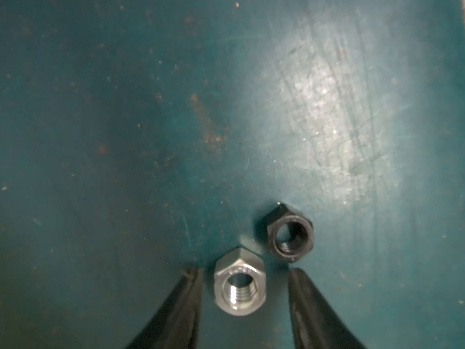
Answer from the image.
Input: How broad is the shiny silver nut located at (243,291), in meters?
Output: 0.023 m
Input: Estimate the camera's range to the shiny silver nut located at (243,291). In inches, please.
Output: 3.8 in
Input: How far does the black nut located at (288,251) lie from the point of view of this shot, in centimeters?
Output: 9.0 cm
